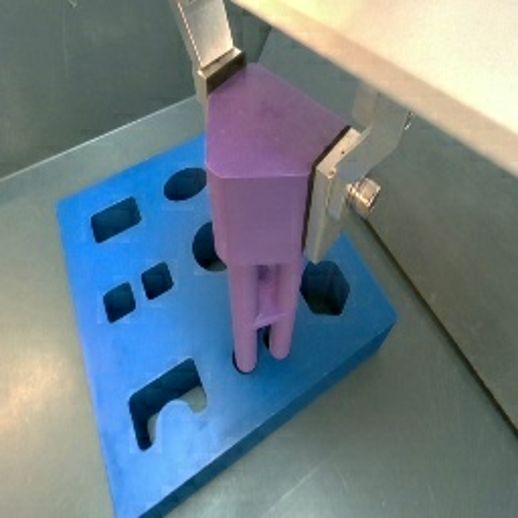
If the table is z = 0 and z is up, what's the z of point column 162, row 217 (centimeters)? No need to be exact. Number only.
5
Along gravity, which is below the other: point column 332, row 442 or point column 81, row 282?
point column 332, row 442
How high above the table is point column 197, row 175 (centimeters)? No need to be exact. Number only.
4
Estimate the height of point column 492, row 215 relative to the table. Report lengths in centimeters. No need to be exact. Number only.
7
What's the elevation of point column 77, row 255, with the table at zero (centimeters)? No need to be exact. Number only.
5
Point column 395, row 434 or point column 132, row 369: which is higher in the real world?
point column 132, row 369
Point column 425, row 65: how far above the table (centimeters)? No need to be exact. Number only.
24
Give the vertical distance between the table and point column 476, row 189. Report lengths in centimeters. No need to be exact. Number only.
8
